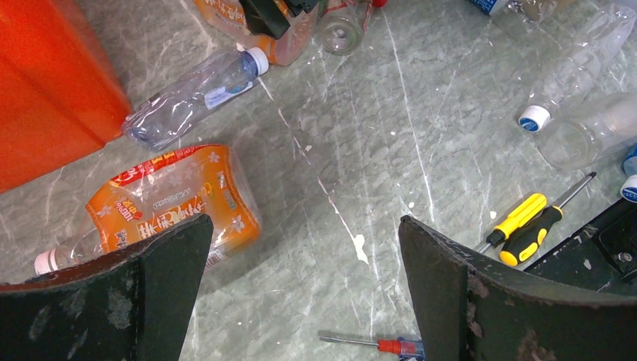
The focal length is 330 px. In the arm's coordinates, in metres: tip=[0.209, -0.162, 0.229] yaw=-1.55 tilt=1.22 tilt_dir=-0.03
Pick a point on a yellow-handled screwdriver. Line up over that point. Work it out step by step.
Yellow-handled screwdriver: pixel (523, 244)
Going straight down, the gripper lands at: (282, 262)
Offset right in the image: about 0.270 m
Offset up in the image: about 0.022 m
Image right, in the arm's axes = (cos(yaw), sin(yaw)) = (cos(-1.55), sin(-1.55)) = (0.021, -1.000)
Image up, in the arm's axes = (-sin(yaw), cos(yaw)) = (1.000, 0.021)
Move = offset right * image right + offset up * image up = 0.270 * (0.021, -1.000) + 0.022 * (1.000, 0.021) = (0.028, -0.270) m
Target = tip + move = (0.209, -0.162) + (0.028, -0.270) = (0.237, -0.432) m
Length of the move = sqrt(0.028^2 + (-0.270)^2) = 0.271 m
Lined up already (within 0.02 m)? 0.271 >= 0.02, so no
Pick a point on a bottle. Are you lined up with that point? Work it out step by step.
Bottle: pixel (162, 119)
Going straight down, the gripper lands at: (282, 262)
Offset right in the image: about -0.136 m
Offset up in the image: about 0.141 m
Image right, in the arm's axes = (cos(yaw), sin(yaw)) = (cos(-1.55), sin(-1.55)) = (0.021, -1.000)
Image up, in the arm's axes = (-sin(yaw), cos(yaw)) = (1.000, 0.021)
Move = offset right * image right + offset up * image up = -0.136 * (0.021, -1.000) + 0.141 * (1.000, 0.021) = (0.138, 0.139) m
Target = tip + move = (0.209, -0.162) + (0.138, 0.139) = (0.347, -0.023) m
Length of the move = sqrt(0.138^2 + 0.139^2) = 0.196 m
Lined up (within 0.02 m)? 0.196 >= 0.02, so no
